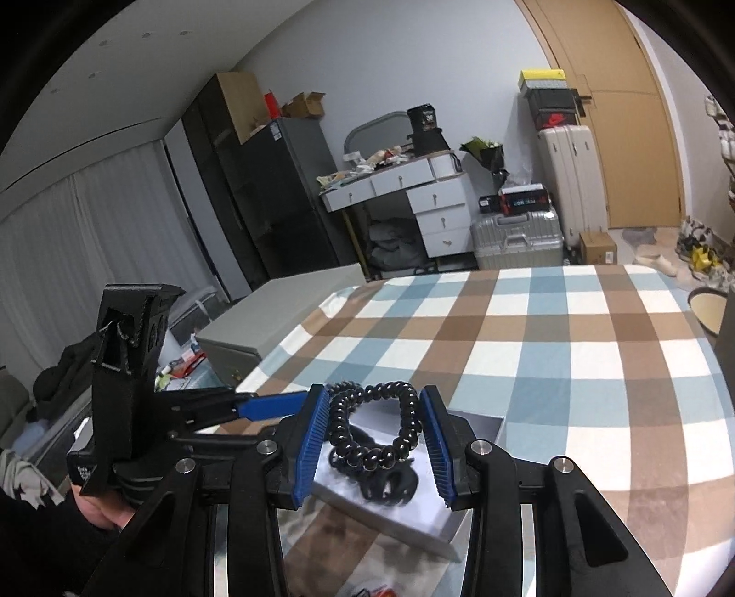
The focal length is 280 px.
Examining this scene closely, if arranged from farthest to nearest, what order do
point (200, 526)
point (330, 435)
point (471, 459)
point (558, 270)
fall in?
point (558, 270) > point (330, 435) > point (471, 459) > point (200, 526)

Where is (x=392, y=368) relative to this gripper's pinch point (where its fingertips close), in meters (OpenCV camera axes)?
(0.021, 0.029, 0.244)

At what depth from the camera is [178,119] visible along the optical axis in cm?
194.2

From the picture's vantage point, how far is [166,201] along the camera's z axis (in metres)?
2.46

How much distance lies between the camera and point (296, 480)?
0.07 meters

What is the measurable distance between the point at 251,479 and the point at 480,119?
211.9 centimetres

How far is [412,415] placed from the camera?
12.0 cm

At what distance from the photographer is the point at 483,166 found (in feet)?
5.11

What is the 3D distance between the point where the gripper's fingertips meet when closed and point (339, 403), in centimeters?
1.9

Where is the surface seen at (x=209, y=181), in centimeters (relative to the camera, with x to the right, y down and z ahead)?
(-165.9, -138.1, 222.8)

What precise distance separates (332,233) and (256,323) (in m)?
1.57

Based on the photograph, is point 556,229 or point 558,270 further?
point 556,229

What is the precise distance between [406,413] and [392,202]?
7.031ft

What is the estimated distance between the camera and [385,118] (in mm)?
1676

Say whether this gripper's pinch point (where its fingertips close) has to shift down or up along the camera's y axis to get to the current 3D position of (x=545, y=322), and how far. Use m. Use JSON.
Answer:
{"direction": "up", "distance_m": 0.032}

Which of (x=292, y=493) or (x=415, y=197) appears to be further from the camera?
(x=415, y=197)

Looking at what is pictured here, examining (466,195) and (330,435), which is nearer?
(330,435)

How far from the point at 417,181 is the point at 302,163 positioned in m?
0.88

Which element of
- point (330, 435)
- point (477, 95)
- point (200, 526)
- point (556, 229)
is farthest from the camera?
point (477, 95)

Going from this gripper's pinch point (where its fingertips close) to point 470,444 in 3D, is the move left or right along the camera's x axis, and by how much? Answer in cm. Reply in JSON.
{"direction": "right", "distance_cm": 2.8}

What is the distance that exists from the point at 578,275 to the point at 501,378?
27.2cm

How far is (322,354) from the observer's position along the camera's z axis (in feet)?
1.54

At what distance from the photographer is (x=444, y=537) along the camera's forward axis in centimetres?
11.5

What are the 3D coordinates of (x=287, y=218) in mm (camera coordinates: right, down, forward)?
(-688, -785, 2043)

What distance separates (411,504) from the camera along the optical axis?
0.18m

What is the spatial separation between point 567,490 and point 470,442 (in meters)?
0.04

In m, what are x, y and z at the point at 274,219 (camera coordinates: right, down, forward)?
(-0.819, -0.816, 2.110)
